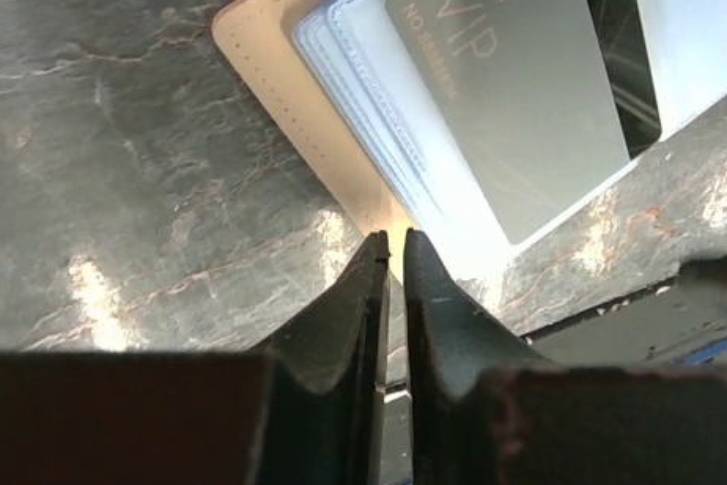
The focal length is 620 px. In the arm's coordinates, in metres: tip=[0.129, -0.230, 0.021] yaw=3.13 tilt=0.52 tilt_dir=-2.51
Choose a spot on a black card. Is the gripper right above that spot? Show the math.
Black card: at (499, 32)
Where the gripper would land: (380, 230)
Error right in the picture ≈ 0.024 m
Error up in the picture ≈ 0.050 m
Picture right, in the arm's axes = (cos(yaw), sin(yaw)) = (cos(3.13), sin(3.13)) = (-1.000, 0.012)
Picture up, in the arm's axes = (-sin(yaw), cos(yaw)) = (-0.012, -1.000)
Move = error right × picture right + error up × picture up = 0.024 × (-1.000, 0.012) + 0.050 × (-0.012, -1.000) = (-0.025, -0.050) m
New position = tip + move = (0.129, -0.230) + (-0.025, -0.050) = (0.104, -0.280) m
Distance to move = √((-0.025)² + (-0.050)²) = 0.056 m
Lined up (within 0.02 m)? 0.056 ≥ 0.02, so no
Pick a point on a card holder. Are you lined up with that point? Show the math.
Card holder: at (359, 99)
Where the gripper would land: (380, 230)
Error right in the picture ≈ -0.006 m
Error up in the picture ≈ 0.041 m
Picture right, in the arm's axes = (cos(yaw), sin(yaw)) = (cos(3.13), sin(3.13)) = (-1.000, 0.012)
Picture up, in the arm's axes = (-sin(yaw), cos(yaw)) = (-0.012, -1.000)
Move = error right × picture right + error up × picture up = -0.006 × (-1.000, 0.012) + 0.041 × (-0.012, -1.000) = (0.006, -0.041) m
New position = tip + move = (0.129, -0.230) + (0.006, -0.041) = (0.135, -0.271) m
Distance to move = √(0.006² + (-0.041)²) = 0.041 m
Lined up (within 0.02 m)? 0.041 ≥ 0.02, so no
